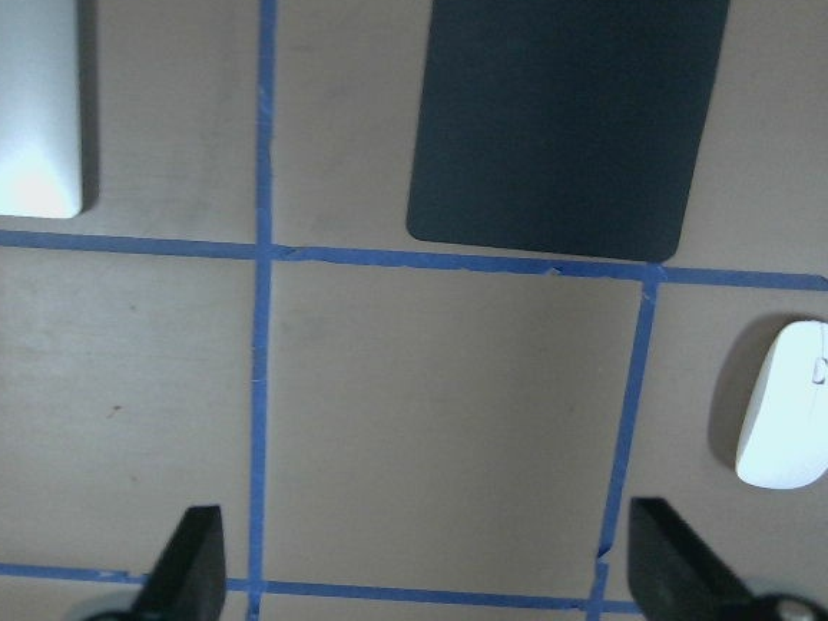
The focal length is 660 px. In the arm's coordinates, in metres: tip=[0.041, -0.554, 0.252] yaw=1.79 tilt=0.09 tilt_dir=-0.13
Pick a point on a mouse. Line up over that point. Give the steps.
Mouse: at (781, 455)
Where the gripper would land: (405, 297)
Gap right in the image ≈ 0.238 m
Gap up in the image ≈ -0.104 m
Image right, in the arm's axes = (cos(yaw), sin(yaw)) = (cos(1.79), sin(1.79)) = (-0.217, 0.976)
Image up, in the arm's axes = (-sin(yaw), cos(yaw)) = (-0.976, -0.217)
Move = gap right × image right + gap up × image up = 0.238 × (-0.217, 0.976) + (-0.104) × (-0.976, -0.217) = (0.050, 0.255) m
Target = tip + move = (0.041, -0.554) + (0.050, 0.255) = (0.091, -0.299) m
Length of the move = √(0.050² + 0.255²) = 0.260 m
Lined up already (within 0.02 m)? 0.260 ≥ 0.02, so no
